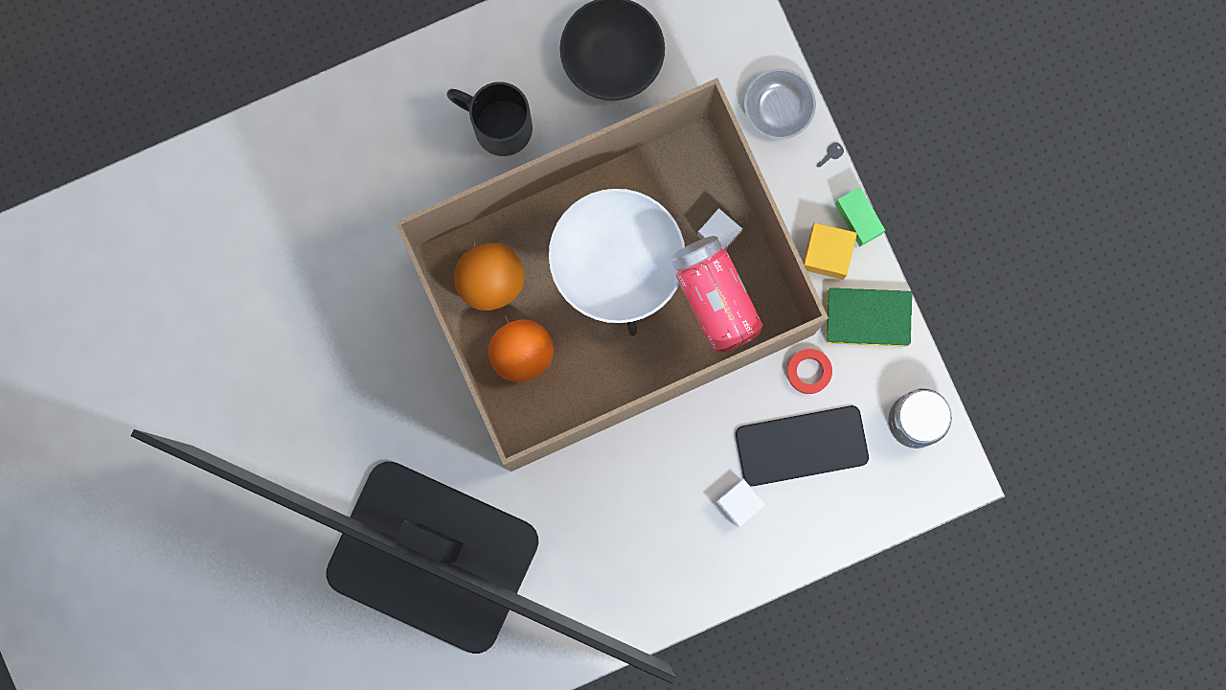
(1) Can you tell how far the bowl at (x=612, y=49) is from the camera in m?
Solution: 3.20 m
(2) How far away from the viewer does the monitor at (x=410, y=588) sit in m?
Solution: 3.14 m
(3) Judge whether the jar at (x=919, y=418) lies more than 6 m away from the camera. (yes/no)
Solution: no
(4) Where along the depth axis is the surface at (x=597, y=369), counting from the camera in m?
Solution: 3.17 m
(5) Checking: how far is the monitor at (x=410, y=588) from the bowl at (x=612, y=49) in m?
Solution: 0.70 m
